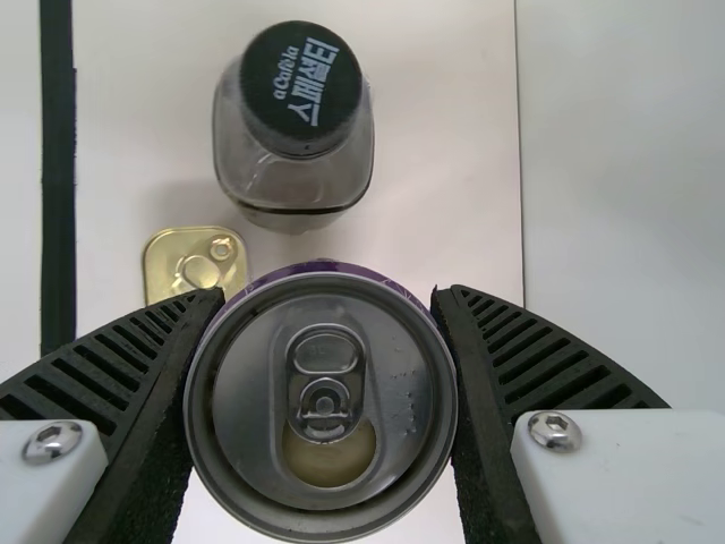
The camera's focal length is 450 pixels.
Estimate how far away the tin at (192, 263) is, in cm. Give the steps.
Physical size ≈ 5.4 cm
Opposite edges: (143, 267), (246, 260)
Apparent size = √((246 − 143)² + (267 − 260)²) = 103 px
Depth = focal length × physical size / apparent size = 450 × 5.4 / 103 = 23.6 cm
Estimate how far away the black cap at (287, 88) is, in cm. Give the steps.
Physical size ≈ 3.7 cm
Opposite edges: (240, 88), (361, 88)
Apparent size = 361 − 240 = 121 px
Depth = focal length × physical size / apparent size = 450 × 3.7 / 121 = 13.8 cm
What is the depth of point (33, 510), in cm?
5.5
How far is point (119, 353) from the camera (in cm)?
8.9
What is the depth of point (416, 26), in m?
0.316
